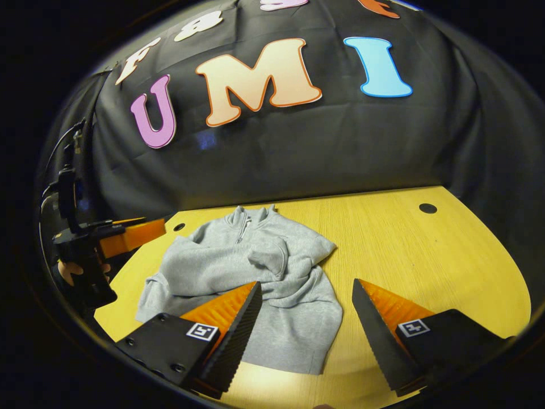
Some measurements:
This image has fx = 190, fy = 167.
[request] For this image, determine the depth of pixel (444, 147). [millimetres]
[reply] Its depth is about 376 millimeters.
[request] Along the viewing direction, how far away is pixel (274, 94)? [millimetres]
[reply] The camera is 452 millimeters from pixel (274, 94).
[request] More than 410 millimeters between the camera and pixel (336, 279)? Reply YES or NO.
[reply] NO
[request] How far back from the lens is pixel (183, 152)? [millimetres]
[reply] Close to 601 millimeters.
[request] So how far away from us is pixel (277, 236) in this picture? [millimetres]
[reply] Pixel (277, 236) sits about 414 millimeters away.
[request] Could you estimate how far pixel (184, 120) is from the camera? [millimetres]
[reply] 526 millimeters from the camera.
